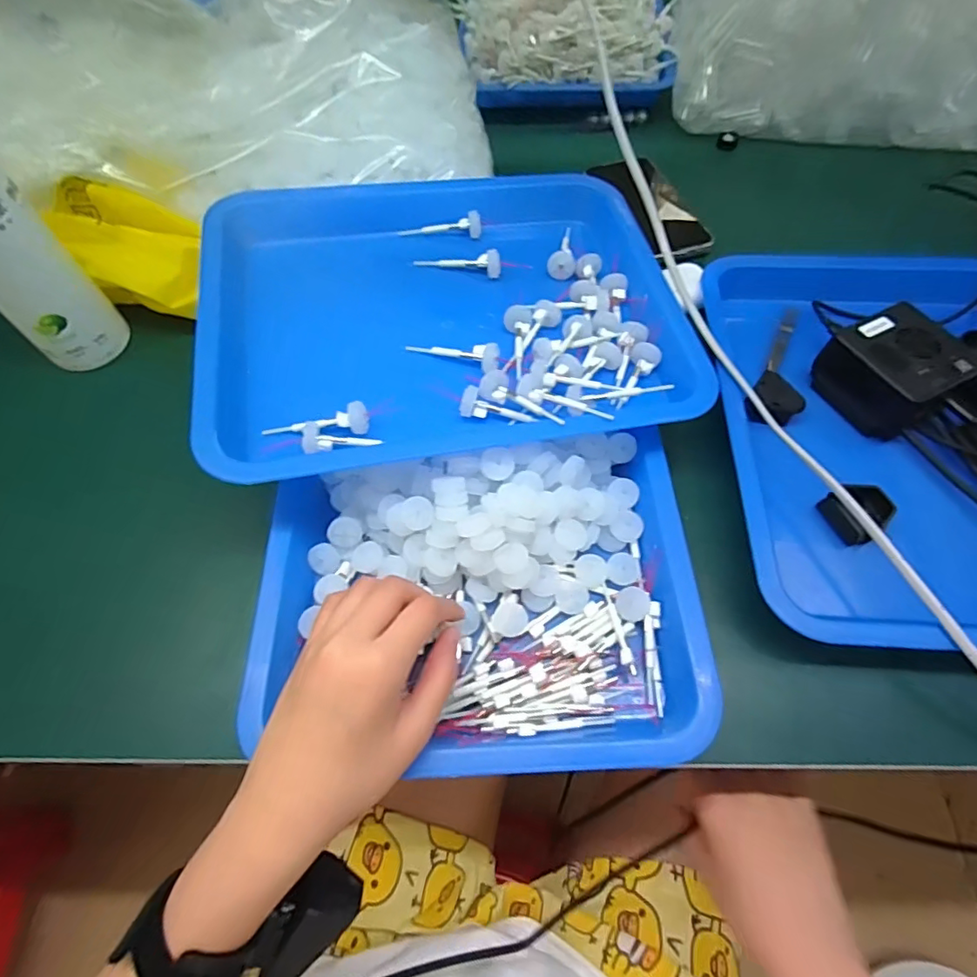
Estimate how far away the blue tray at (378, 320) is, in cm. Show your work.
Endpoints: (190, 417), (706, 353)
Actual size ~ 37.9 cm
Size in the image = sqrt((706 - 190)**2 + (417 - 353)**2) = 520 px
Focal length ~ 540 px
Distance = focal length * actual size / size in the image = 540 * 37.9 / 520 = 39.4 cm
